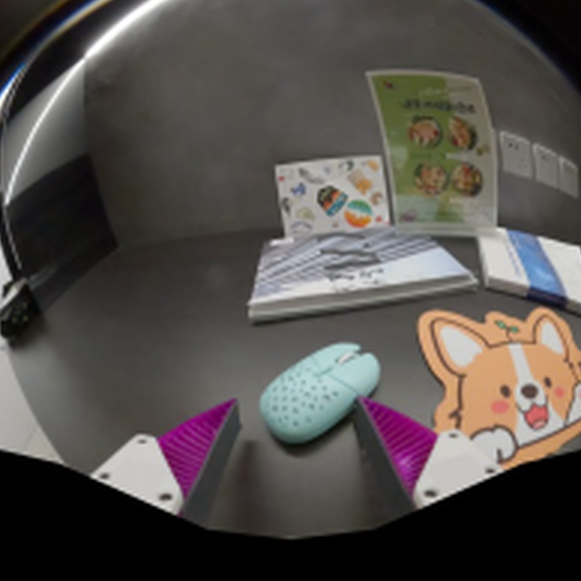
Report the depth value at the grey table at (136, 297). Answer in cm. 43.7 cm, roughly.
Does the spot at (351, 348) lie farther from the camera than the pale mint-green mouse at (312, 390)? yes
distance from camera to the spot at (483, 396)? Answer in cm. The depth is 16.2 cm.
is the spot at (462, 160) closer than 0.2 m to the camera no
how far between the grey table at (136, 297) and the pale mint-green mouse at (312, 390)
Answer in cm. They're about 41.3 cm apart.
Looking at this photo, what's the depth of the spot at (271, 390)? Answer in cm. I'd estimate 18.0 cm.
